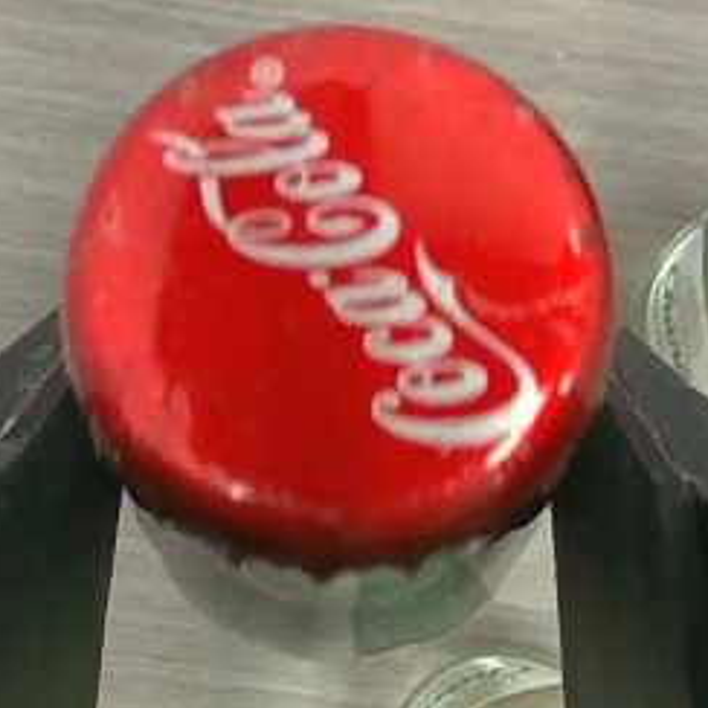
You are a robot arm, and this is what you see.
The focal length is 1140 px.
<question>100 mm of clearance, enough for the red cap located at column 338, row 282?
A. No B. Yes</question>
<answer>B.</answer>
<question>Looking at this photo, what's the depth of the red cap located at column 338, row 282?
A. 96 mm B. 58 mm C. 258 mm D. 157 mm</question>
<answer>A.</answer>
